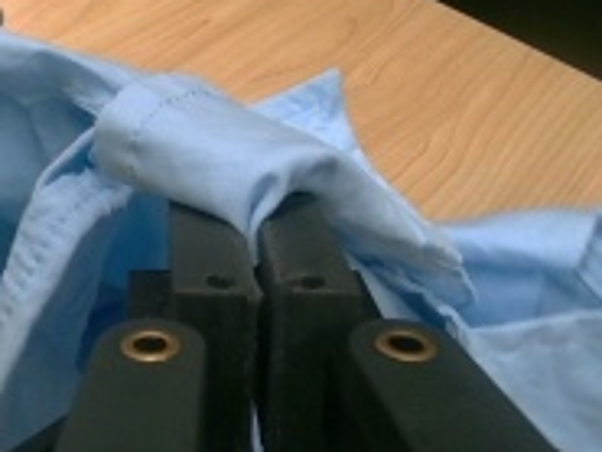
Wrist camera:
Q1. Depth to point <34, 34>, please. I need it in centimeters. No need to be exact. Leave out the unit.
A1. 39

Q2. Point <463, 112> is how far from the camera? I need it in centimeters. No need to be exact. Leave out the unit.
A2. 42

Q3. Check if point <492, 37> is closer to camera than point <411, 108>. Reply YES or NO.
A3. NO

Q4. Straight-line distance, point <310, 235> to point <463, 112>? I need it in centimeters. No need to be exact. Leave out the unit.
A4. 34

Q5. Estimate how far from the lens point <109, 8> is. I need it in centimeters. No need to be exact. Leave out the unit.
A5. 42

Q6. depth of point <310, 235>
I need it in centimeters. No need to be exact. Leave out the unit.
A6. 9

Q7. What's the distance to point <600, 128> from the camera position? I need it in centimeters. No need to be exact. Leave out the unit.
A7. 43

